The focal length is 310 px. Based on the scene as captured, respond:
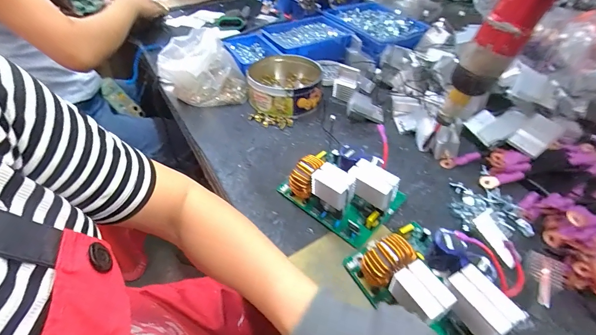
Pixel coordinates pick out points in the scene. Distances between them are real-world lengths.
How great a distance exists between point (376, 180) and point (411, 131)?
0.23m

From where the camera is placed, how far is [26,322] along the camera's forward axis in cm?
18.2

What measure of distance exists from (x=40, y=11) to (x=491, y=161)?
2.904 feet

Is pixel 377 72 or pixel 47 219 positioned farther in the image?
pixel 377 72

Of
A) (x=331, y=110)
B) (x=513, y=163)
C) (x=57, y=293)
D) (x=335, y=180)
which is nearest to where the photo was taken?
(x=57, y=293)

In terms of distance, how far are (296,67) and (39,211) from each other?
22.54 inches

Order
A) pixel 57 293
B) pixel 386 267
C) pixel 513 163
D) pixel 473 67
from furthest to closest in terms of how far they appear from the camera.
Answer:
pixel 513 163 > pixel 386 267 > pixel 473 67 > pixel 57 293

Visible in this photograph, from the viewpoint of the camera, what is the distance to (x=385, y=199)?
0.38 metres

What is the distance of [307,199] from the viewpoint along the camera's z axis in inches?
17.35

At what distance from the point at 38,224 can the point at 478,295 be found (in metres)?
0.35

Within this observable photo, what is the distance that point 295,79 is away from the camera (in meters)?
0.72

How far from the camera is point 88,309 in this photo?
21.2cm

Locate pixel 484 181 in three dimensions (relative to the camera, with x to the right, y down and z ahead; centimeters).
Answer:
(28.2, 2.2, 46.7)

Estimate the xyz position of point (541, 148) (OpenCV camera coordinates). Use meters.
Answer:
(0.375, -0.028, 0.475)

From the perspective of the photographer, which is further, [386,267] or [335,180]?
[335,180]

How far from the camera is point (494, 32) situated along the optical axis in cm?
26.3

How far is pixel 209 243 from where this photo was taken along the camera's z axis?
0.32 metres

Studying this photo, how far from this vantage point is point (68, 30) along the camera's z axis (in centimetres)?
64.9

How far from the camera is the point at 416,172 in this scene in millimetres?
496

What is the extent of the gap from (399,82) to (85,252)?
23.71 inches

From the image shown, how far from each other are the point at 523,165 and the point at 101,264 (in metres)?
0.55

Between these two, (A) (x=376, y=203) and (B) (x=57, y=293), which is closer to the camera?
(B) (x=57, y=293)

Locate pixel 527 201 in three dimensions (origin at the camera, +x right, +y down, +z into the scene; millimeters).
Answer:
(329, 49, 442)
